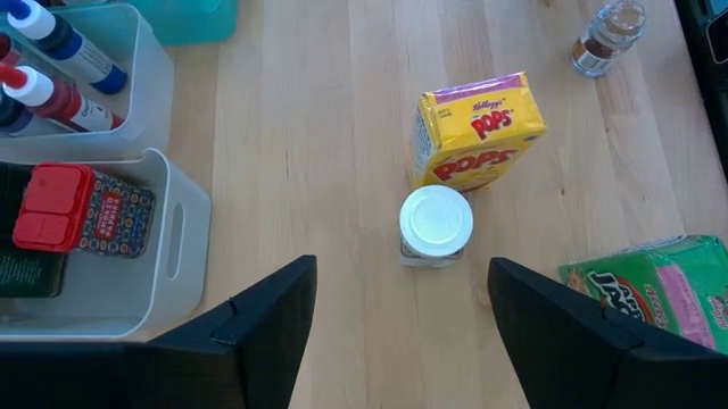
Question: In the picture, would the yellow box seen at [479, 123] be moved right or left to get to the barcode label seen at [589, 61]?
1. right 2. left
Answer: 1.

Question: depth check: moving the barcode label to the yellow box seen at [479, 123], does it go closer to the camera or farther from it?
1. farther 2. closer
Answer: 2.

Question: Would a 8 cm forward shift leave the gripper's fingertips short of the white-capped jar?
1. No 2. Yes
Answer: 2.

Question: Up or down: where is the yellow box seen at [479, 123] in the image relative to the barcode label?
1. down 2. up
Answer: 1.

